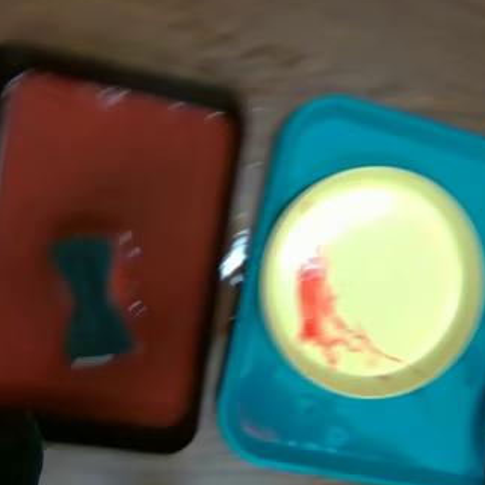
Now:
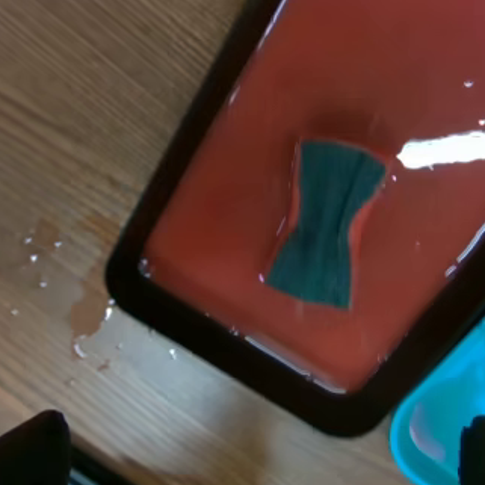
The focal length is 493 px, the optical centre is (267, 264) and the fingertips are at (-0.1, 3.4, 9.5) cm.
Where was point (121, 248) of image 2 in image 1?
out of view
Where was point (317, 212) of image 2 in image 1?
[78, 290]
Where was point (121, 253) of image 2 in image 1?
out of view
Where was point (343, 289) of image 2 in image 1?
[126, 335]
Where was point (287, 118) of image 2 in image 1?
[35, 235]
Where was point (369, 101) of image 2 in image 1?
[86, 202]
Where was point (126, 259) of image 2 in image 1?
out of view
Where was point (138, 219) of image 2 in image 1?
out of view
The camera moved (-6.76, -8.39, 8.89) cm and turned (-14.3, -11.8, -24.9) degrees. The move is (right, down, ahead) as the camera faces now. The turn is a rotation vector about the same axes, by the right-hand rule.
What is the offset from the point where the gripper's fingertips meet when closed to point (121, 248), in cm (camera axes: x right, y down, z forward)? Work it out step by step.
Match in image 1: out of view, so can't triangulate
Estimated depth ≈ 28.1 cm
Right of the camera = (x - centre x) · depth / focal length = (121 - 267) · 28.1 / 493 = -8.3 cm
Down from the camera = (y - centre y) · depth / focal length = (248 - 264) · 28.1 / 493 = -0.9 cm
From the fingertips = (right, down, depth) - fingertips = (-8.3, -0.9, 28.1) - (-0.1, 3.4, 9.5) = (-8.2, -4.3, 18.6) cm
Between the fingers? no
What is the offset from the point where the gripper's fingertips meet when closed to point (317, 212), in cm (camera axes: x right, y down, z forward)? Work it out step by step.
Match in image 1: (78, 290)
Lens distortion: small
Corrected for the turn = (78, 290) rotated by (14.3, 11.8, 24.9) degrees = (213, 111)
Shift in x = 213 - 317 = -104 px
Pixels from centre = 213 - 267 = -54 px
Depth = (focal length · move right - pixels from centre · move ahead) / shift = (493 · (-6.76) - (-54) · 8.89) / (-104) = (-3332.68 - (-480.06)) / (-104) = -2852.62 / (-104) = 27.4 cm
Right of the camera = (x - centre x) · depth / focal length = (317 - 267) · 27.4 / 493 = 2.8 cm
Down from the camera = (y - centre y) · depth / focal length = (212 - 264) · 27.4 / 493 = -2.9 cm
From the fingertips = (right, down, depth) - fingertips = (2.8, -2.9, 27.4) - (-0.1, 3.4, 9.5) = (2.9, -6.3, 17.9) cm
Between the fingers? no
